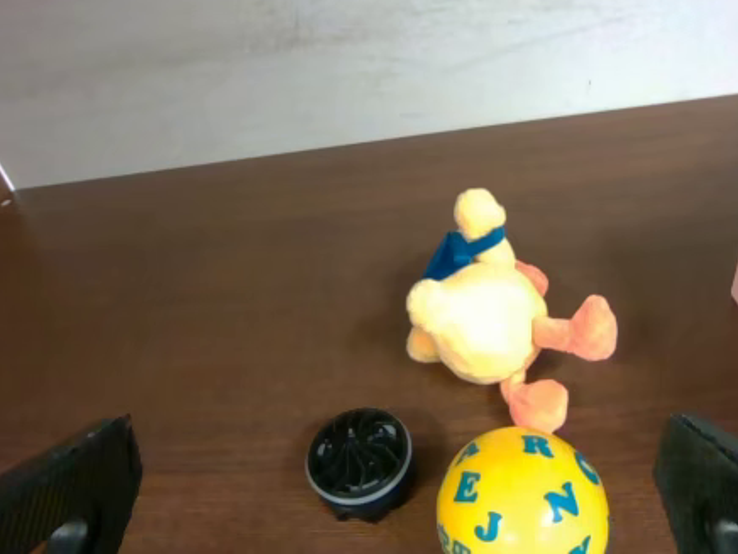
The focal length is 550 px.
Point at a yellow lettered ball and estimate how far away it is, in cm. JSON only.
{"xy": [522, 497], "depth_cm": 20.6}
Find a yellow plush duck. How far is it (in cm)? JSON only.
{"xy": [484, 327], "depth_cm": 28.5}
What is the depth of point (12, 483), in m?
0.07
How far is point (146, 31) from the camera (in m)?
0.57
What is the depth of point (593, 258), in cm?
39.5
